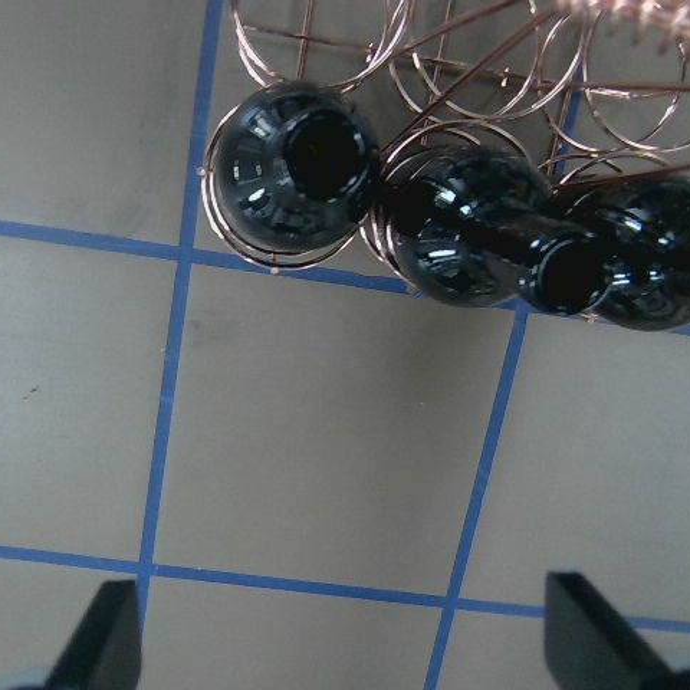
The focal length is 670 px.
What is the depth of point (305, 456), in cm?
48.4
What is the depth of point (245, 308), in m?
0.457
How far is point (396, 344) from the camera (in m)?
0.466
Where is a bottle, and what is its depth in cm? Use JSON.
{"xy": [472, 237], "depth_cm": 26.2}
